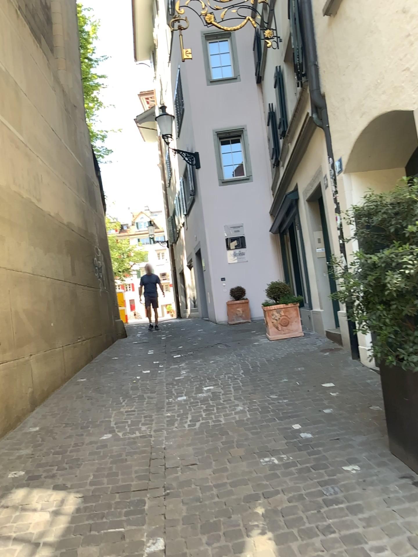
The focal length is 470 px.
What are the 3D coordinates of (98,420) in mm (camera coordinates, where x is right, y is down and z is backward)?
(-1024, 1310, -4277)

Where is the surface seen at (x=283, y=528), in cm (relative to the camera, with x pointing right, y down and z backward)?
(35, 121, -225)

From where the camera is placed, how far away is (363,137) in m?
4.41

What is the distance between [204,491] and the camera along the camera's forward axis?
273cm

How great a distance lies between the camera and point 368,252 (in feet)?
9.04

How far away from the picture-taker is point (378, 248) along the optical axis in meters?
2.65

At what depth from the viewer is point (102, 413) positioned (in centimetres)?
447

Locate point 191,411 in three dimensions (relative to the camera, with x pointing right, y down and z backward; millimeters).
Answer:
(-168, 1241, -4312)

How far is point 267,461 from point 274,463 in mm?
58

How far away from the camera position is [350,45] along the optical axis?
14.4 ft

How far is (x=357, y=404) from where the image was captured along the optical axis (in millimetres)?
3895

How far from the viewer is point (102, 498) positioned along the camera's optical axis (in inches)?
109

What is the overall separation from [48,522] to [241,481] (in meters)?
1.11

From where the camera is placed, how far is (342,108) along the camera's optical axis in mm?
4656

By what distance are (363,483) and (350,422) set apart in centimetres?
97

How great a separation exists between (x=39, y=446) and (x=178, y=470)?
4.38 ft
